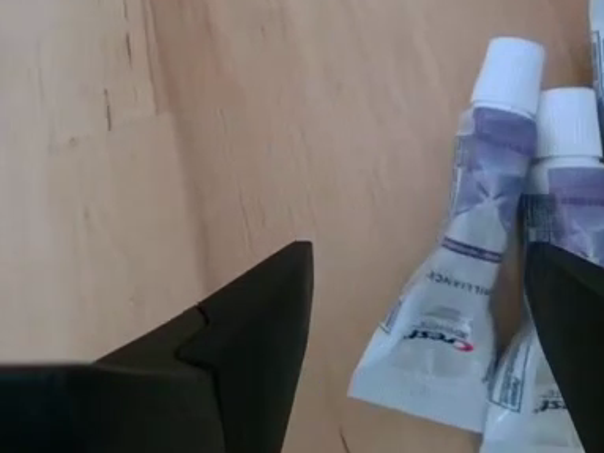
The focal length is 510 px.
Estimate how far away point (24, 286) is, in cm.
15.7
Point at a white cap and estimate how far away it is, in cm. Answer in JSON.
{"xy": [507, 89], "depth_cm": 12.9}
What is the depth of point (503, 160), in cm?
12.3
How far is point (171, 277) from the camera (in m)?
0.152
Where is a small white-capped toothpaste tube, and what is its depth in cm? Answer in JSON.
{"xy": [423, 371], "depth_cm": 13.2}
